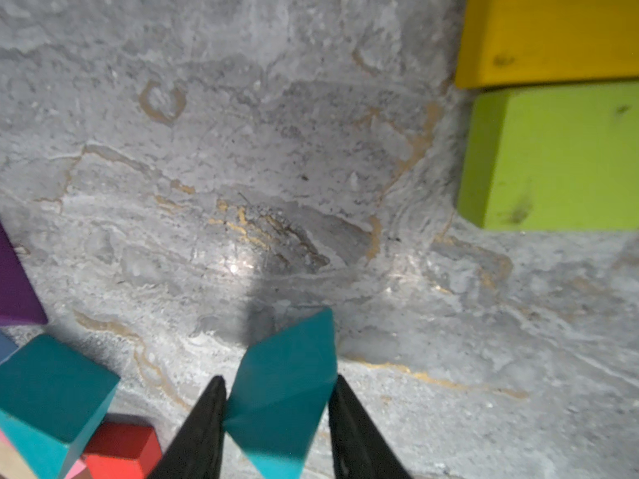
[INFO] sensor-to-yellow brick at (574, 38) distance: 66 millimetres
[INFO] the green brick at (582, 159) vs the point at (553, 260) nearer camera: The green brick at (582, 159)
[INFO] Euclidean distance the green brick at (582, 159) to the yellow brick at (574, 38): 25 millimetres
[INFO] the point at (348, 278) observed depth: 100 millimetres
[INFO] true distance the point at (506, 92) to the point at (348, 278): 63 millimetres
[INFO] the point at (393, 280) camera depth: 100 millimetres
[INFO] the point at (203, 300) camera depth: 102 millimetres
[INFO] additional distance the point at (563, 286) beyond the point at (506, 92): 31 millimetres
